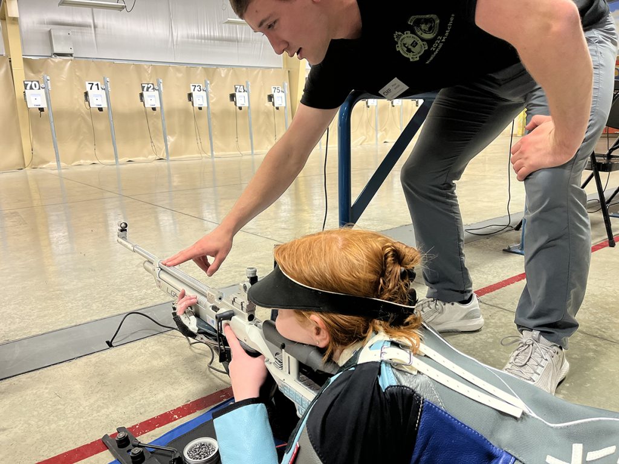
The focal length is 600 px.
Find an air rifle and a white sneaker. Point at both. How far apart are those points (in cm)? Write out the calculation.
Air rifle: pixel (243, 325), depth ≈ 161.3 cm
White sneaker: pixel (537, 360), depth ≈ 175.0 cm
Difference across the image ≈ 84.6 cm
Depth difference = 175.0 - 161.3 = 13.7 cm
Distance = √(difference across the image² + depth difference²) = √(84.6² + 13.7²) = 85.7 cm
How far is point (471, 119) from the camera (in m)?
2.093
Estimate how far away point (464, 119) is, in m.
2.098
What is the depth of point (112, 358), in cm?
209.5
